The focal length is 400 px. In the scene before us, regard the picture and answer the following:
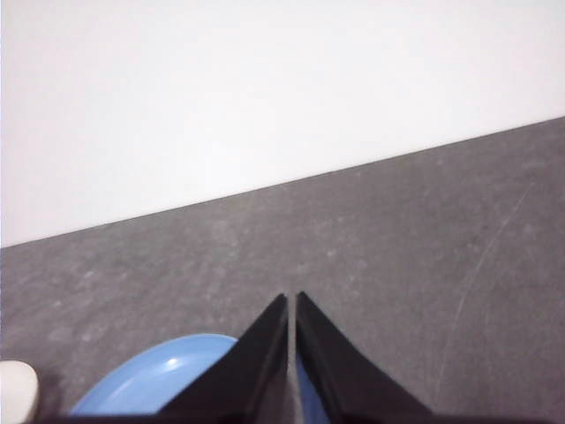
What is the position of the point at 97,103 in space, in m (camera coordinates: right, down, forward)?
(-0.349, -0.195, 0.727)

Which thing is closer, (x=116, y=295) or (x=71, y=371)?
(x=71, y=371)

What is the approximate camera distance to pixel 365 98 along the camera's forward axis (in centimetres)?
69.6

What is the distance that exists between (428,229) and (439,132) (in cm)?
27.8

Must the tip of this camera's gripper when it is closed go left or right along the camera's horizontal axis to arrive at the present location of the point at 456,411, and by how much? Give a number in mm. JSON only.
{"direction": "right", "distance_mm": 122}

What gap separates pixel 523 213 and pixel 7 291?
2.639 feet

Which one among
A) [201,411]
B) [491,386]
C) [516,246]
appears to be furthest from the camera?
[516,246]

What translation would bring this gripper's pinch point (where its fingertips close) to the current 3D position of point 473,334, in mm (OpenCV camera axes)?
(160, 78, 227)

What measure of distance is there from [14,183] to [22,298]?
0.285 meters

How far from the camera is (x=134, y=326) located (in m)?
0.498

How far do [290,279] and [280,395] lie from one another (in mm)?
390

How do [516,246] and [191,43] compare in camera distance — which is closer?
[516,246]

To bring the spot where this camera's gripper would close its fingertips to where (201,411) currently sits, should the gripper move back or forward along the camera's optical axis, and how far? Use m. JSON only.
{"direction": "back", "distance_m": 0.057}

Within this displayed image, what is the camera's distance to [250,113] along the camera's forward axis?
719 millimetres

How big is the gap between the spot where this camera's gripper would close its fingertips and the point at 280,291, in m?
0.362

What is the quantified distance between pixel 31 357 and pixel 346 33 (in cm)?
64.7

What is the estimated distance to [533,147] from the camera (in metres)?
0.624

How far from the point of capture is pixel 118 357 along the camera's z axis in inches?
17.89

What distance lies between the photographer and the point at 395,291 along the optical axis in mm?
425

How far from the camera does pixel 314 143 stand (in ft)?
2.420

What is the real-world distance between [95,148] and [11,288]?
0.286 meters

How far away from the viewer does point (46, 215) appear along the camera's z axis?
0.842 m

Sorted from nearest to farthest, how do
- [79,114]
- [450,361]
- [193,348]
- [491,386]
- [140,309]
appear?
[491,386] → [450,361] → [193,348] → [140,309] → [79,114]

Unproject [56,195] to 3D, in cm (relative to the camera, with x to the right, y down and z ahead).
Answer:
(-47.6, -3.1, 81.9)

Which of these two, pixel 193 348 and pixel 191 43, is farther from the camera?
pixel 191 43

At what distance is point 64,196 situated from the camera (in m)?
0.819

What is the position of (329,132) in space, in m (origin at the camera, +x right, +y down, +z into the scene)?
(0.073, -0.144, 0.726)
